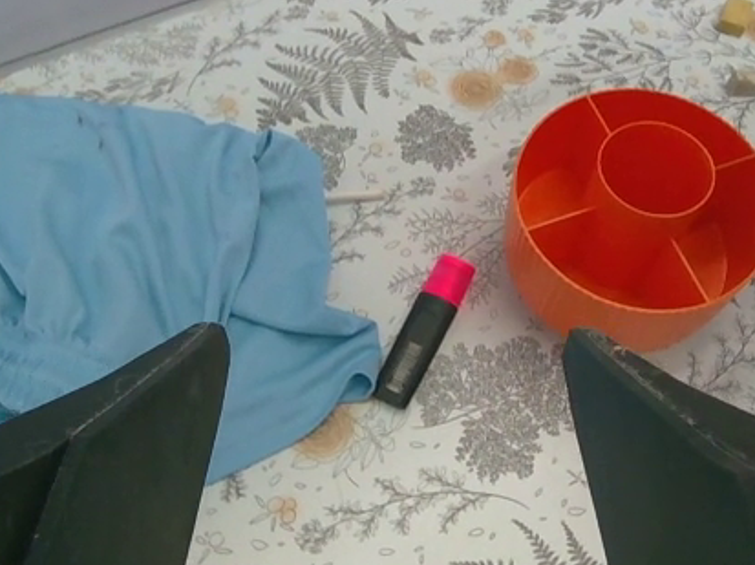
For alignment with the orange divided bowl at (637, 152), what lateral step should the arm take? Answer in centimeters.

Roughly 13.7 cm right.

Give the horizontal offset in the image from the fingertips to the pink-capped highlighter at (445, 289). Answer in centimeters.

My estimate is 2.9 cm right.

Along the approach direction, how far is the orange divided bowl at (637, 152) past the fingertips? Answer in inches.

The orange divided bowl at (637, 152) is 9.1 in ahead.

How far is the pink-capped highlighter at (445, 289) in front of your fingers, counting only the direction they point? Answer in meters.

The pink-capped highlighter at (445, 289) is 0.196 m ahead.

